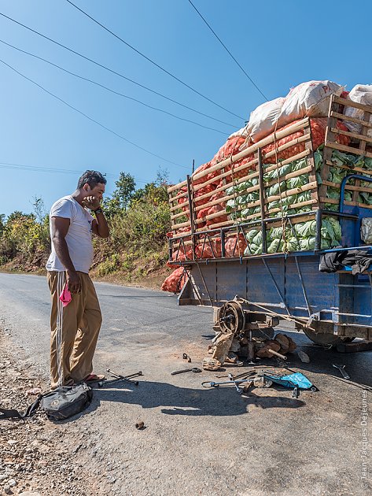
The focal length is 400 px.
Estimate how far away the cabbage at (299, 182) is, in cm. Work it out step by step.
Edge pixels: (286, 185), (309, 178)
Real size: about 25.9 cm
Apparent size = sqrt((309 - 286)^2 + (185 - 178)^2) = 24 px
Depth = focal length * real size / apparent size = 400 * 25.9 / 24 = 431.7 cm
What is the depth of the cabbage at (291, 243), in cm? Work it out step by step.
Edge pixels: (284, 245), (300, 245)
Real size: about 16.9 cm
Apparent size = 300 - 284 = 16 px
Depth = focal length * real size / apparent size = 400 * 16.9 / 16 = 422.5 cm
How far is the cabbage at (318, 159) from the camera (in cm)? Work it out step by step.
Edge pixels: (317, 149), (319, 170)
Real size: about 21.6 cm
Apparent size = sqrt((319 - 317)^2 + (170 - 149)^2) = 21 px
Depth = focal length * real size / apparent size = 400 * 21.6 / 21 = 411.4 cm
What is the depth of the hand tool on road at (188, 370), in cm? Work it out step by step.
Edge pixels: (170, 372), (201, 369)
Real size: about 36.4 cm
Apparent size = sqrt((201 - 170)^2 + (372 - 369)^2) = 31 px
Depth = focal length * real size / apparent size = 400 * 36.4 / 31 = 469.7 cm
